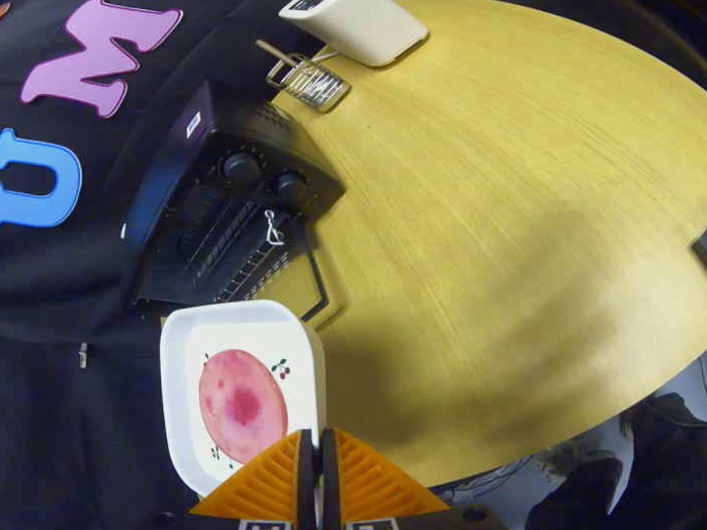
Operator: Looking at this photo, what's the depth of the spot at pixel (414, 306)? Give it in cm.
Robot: 32.5
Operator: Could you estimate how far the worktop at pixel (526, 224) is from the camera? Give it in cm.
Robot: 26.8
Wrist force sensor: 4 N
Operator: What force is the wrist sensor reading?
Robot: The wrist force sensor reads 4 N.
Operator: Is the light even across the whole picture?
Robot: No, some areas are brightly lit while others are dark or in shadow.
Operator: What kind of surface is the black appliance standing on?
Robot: A yellowish wood-grain tabletop.
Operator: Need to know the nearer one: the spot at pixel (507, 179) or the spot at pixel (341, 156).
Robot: spot at pixel (507, 179)
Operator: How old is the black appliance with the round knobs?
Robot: Can't tell from a photo.
